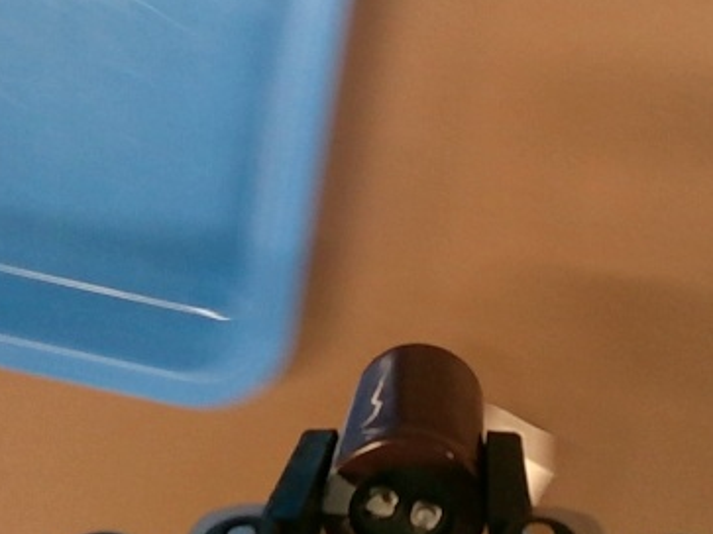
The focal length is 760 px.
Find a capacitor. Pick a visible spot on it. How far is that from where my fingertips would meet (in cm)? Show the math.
Where the fingertips would meet: pixel (408, 504), depth ≈ 16.4 cm
Capacitor: pixel (403, 497), depth ≈ 13.6 cm
Ahead = object depth - fingertip depth = 13.6 - 16.4 = -2.8 cm
Right of the fingertips ≈ 0.1 cm
Down from the fingertips ≈ -1.2 cm
Total distance = √(ahead² + right² + down²) = √((-2.8)² + 0.1² + (-1.2)²) = 3.0 cm
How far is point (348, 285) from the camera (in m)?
0.291
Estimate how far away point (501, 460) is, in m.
0.147
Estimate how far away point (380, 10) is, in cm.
26.0
